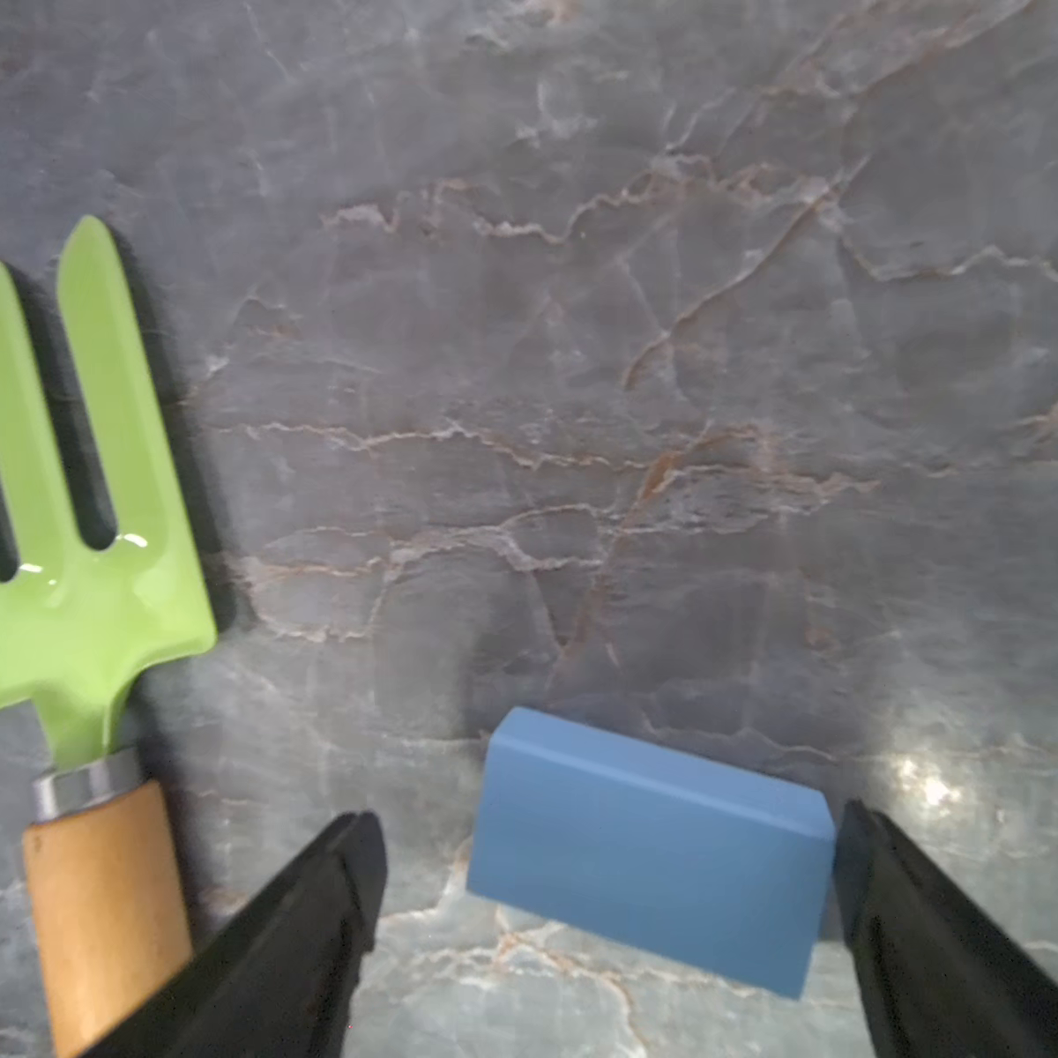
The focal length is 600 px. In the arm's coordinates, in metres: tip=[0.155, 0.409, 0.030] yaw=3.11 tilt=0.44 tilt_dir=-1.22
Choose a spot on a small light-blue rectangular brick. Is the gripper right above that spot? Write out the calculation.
Small light-blue rectangular brick: pixel (643, 843)
Going straight down, the gripper lands at: (611, 832)
Offset right in the picture ≈ 0.005 m
Offset up in the picture ≈ -0.001 m
Picture right, in the arm's axes = (cos(yaw), sin(yaw)) = (cos(3.11), sin(3.11)) = (-1.000, 0.032)
Picture up, in the arm's axes = (-sin(yaw), cos(yaw)) = (-0.032, -1.000)
Move = offset right × picture right + offset up × picture up = 0.005 × (-1.000, 0.032) + (-0.001) × (-0.032, -1.000) = (-0.005, 0.001) m
Target = tip + move = (0.155, 0.409) + (-0.005, 0.001) = (0.150, 0.410) m
Distance to move = √((-0.005)² + 0.001²) = 0.005 m
Lined up (within 0.02 m)? 0.005 < 0.02, so yes
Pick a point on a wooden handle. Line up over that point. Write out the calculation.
Wooden handle: pixel (108, 909)
Going straight down, the gripper lands at: (611, 832)
Offset right in the picture ≈ -0.093 m
Offset up in the picture ≈ -0.019 m
Picture right, in the arm's axes = (cos(yaw), sin(yaw)) = (cos(3.11), sin(3.11)) = (-1.000, 0.032)
Picture up, in the arm's axes = (-sin(yaw), cos(yaw)) = (-0.032, -1.000)
Move = offset right × picture right + offset up × picture up = -0.093 × (-1.000, 0.032) + (-0.019) × (-0.032, -1.000) = (0.094, 0.016) m
Target = tip + move = (0.155, 0.409) + (0.094, 0.016) = (0.249, 0.425) m
Distance to move = √(0.094² + 0.016²) = 0.095 m
Lined up to begin with (within 0.02 m)? 0.095 ≥ 0.02, so no
